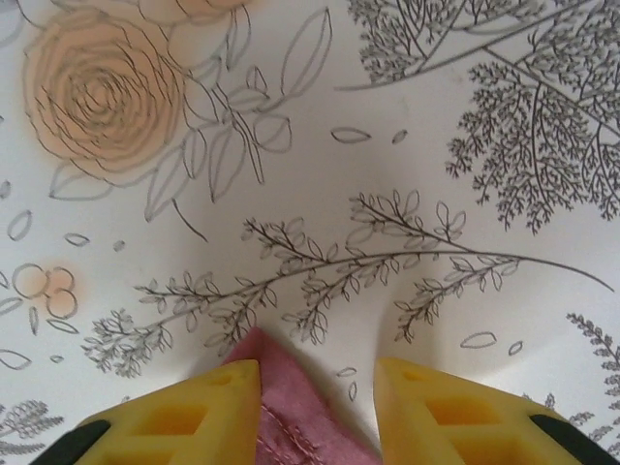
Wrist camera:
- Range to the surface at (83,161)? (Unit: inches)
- Approx. 3.6in
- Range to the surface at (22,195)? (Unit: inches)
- Approx. 3.7in
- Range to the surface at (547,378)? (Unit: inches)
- Approx. 3.7in
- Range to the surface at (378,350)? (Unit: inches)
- Approx. 3.7in
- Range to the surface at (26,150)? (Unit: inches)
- Approx. 3.6in
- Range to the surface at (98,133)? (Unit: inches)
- Approx. 3.5in
